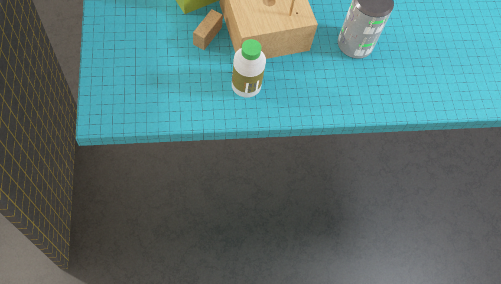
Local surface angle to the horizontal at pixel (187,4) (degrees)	90
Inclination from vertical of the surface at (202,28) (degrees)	90
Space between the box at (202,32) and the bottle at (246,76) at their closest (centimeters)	7.3
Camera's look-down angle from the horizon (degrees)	64
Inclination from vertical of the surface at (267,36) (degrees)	1
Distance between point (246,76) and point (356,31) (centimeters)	20.4
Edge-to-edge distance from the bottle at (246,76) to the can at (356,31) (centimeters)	15.9
